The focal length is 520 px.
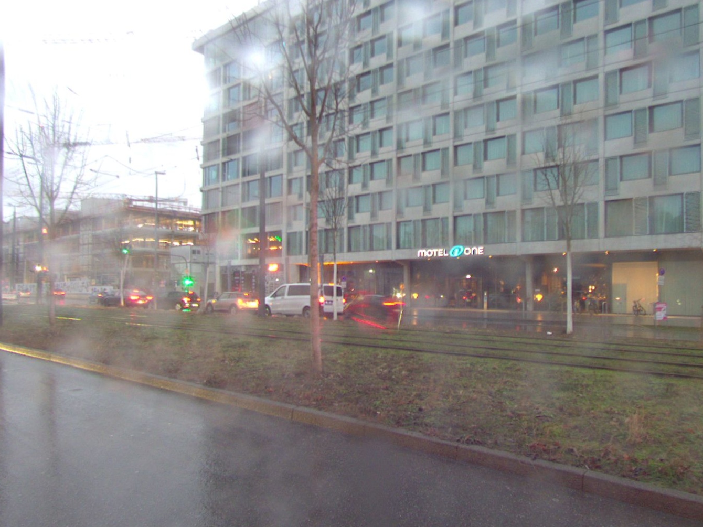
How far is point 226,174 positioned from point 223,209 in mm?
4377

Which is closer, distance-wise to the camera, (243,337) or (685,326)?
(243,337)

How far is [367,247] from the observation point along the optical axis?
4828 centimetres

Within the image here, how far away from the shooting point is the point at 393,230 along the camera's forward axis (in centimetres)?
4628

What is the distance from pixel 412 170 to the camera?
45.3 meters

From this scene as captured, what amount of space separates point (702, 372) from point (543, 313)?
31.2 metres

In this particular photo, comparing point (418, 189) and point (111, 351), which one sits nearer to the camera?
point (111, 351)

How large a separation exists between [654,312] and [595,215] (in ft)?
31.8

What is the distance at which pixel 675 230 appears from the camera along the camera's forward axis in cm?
3232

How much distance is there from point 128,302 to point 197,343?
1026 inches

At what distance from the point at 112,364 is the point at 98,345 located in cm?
401

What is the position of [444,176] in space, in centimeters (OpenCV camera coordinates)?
(767, -695, 4326)

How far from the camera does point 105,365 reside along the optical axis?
871cm

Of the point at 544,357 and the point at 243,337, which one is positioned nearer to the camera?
the point at 544,357

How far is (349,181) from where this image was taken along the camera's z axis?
5038 centimetres

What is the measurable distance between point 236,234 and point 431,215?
2948cm

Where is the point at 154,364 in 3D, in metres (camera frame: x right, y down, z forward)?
(-3.33, 1.65, 8.83)

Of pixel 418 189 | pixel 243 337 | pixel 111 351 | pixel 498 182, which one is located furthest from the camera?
pixel 418 189

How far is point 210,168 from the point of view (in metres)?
69.6

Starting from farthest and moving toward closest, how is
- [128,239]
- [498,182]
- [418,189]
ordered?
[418,189]
[498,182]
[128,239]

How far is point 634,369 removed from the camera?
8213mm

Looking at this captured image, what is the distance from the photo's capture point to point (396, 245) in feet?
152

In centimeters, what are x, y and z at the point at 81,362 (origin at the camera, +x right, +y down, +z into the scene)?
(-484, 172, 935)
